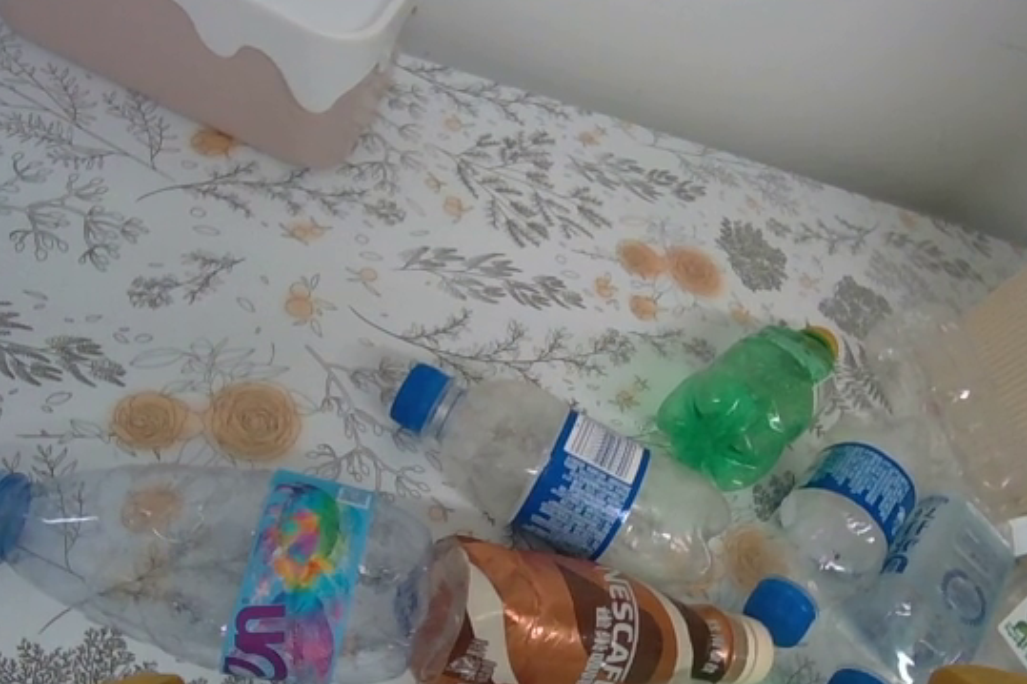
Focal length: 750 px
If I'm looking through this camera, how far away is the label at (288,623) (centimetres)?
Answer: Around 25.3 cm.
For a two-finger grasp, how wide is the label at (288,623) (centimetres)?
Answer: Best guess: 3.7 cm.
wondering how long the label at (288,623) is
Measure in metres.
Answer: It's about 0.071 m long.
